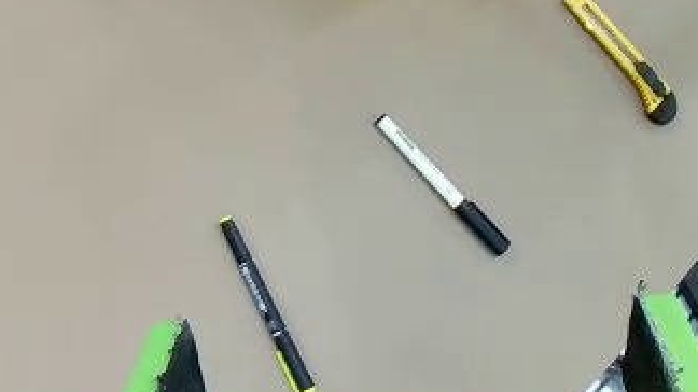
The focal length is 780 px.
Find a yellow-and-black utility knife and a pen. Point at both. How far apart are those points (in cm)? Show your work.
Yellow-and-black utility knife: pixel (655, 98), depth ≈ 65.4 cm
Pen: pixel (459, 205), depth ≈ 56.9 cm
Offset in the image plane ≈ 20.3 cm
Depth offset = 65.4 - 56.9 = 8.5 cm
Total distance = sqrt(offset in the image plane^2 + depth offset^2) = sqrt(20.3^2 + 8.5^2) = 22.0 cm
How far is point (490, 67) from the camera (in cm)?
62.9
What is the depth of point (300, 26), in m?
0.596
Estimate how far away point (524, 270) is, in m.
0.571
